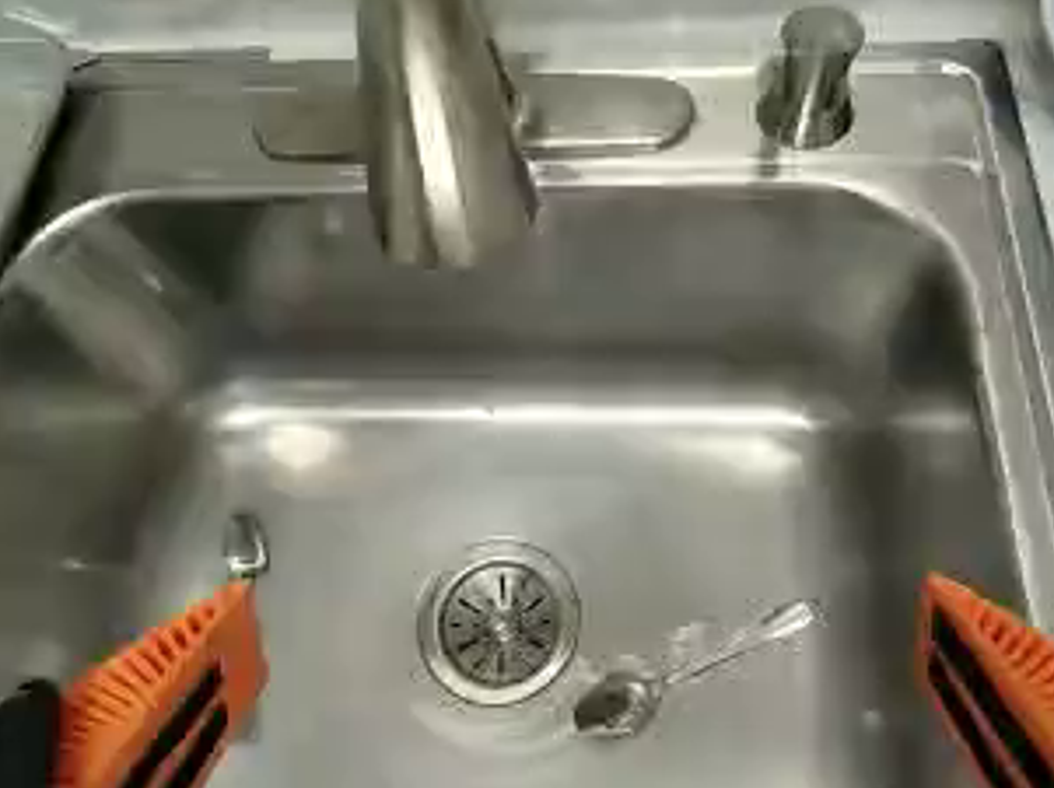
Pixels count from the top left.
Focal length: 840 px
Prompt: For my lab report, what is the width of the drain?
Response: about 11.3 centimetres

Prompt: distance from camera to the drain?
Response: about 59.3 centimetres

